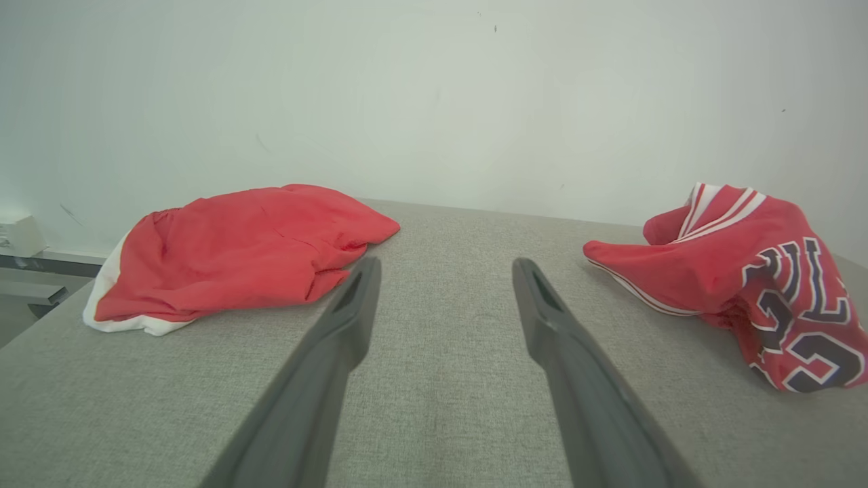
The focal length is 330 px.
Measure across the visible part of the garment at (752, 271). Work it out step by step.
Actual size ≈ 11.5 cm
Endpoints: (717, 326), (795, 205)
Apparent size = √((795 − 717)² + (326 − 205)²) = 144 px
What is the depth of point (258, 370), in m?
0.219
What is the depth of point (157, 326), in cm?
23.5
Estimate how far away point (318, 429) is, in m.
0.062
